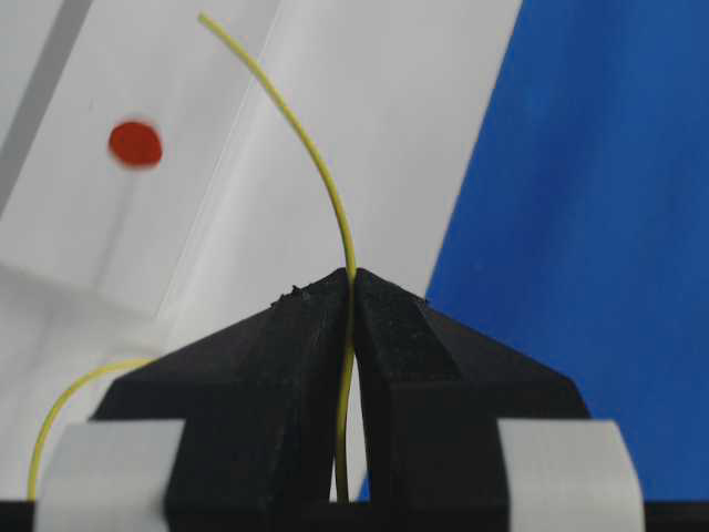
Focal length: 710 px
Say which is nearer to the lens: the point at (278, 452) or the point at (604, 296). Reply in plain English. Pretty sure it's the point at (278, 452).
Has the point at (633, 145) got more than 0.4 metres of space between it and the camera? Nope
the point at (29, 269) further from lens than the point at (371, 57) Nope
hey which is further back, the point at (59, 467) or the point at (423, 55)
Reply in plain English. the point at (423, 55)
